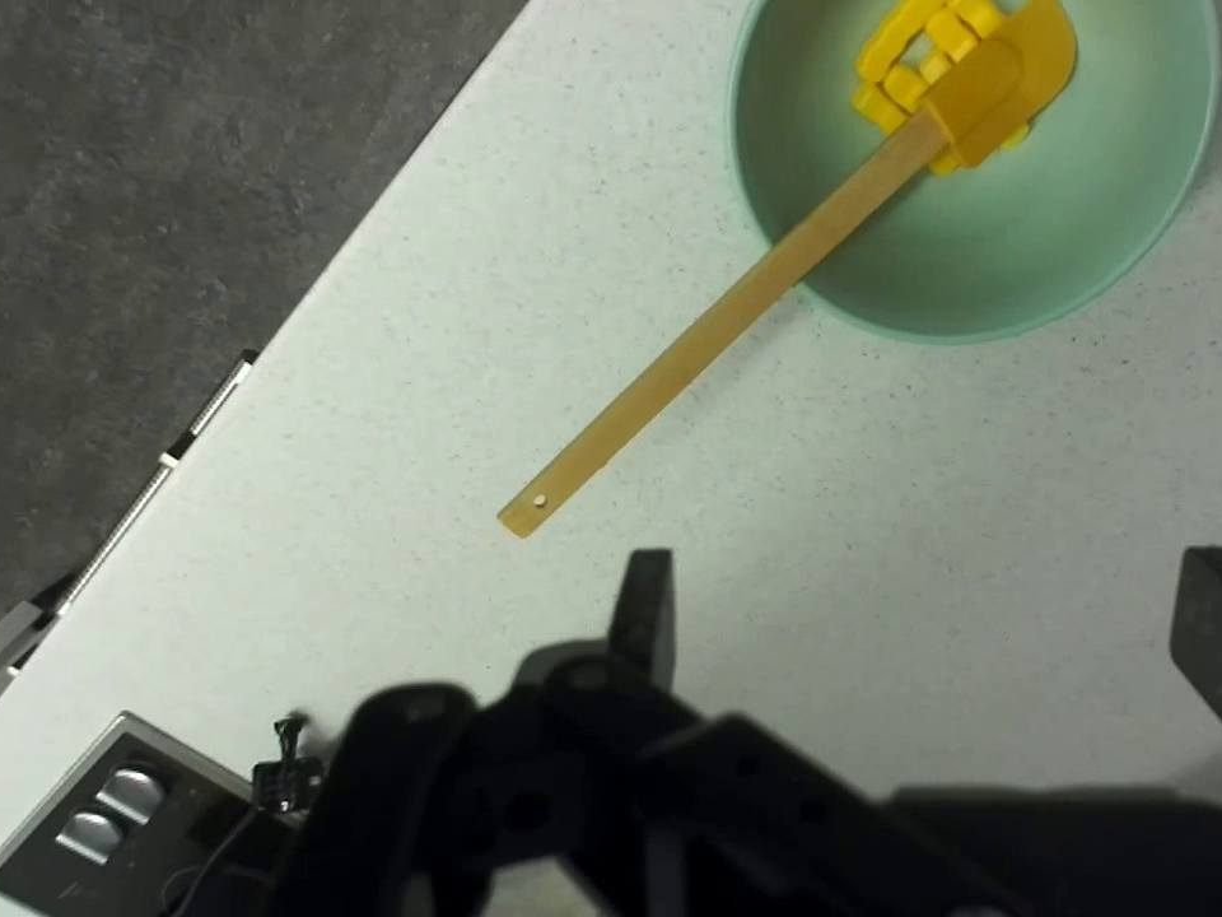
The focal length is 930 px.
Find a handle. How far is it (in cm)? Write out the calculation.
Pixel: (915, 144)
Edges: (506, 525), (938, 123)
Apparent size = sqrt((938 - 506)**2 + (525 - 123)**2) = 590 px
True size ~ 22.3 cm
Depth = focal length * true size / apparent size = 930 * 22.3 / 590 = 35.2 cm
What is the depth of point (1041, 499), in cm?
51.0
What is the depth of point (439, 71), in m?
1.307
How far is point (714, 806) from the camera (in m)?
0.087
